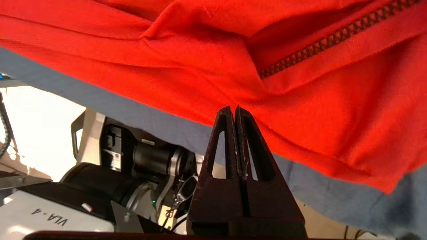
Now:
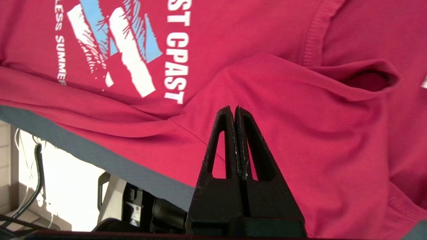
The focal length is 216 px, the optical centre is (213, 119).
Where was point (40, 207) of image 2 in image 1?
[13, 160]
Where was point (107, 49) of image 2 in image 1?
out of view
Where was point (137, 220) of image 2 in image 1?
[118, 167]
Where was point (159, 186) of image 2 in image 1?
[131, 111]
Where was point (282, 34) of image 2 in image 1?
out of view
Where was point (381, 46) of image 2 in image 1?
out of view
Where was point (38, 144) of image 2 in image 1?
out of view
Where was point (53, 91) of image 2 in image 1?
out of view
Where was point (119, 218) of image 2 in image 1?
[98, 163]
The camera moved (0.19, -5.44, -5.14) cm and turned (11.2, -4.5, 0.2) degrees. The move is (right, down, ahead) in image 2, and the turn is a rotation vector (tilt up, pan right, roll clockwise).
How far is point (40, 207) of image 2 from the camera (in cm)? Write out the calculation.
In image 1: (13, 160)
Lens distortion: small
With the camera's turn undone = (13, 160) rotated by (-11.2, 4.5, -0.2) degrees = (33, 202)
Shift in x = 33 − 40 = -7 px, too small to triangulate
Estimated depth ≈ 130.1 cm
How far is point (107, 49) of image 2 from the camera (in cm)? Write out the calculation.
In image 1: out of view, so can't triangulate
Estimated depth ≈ 25.5 cm
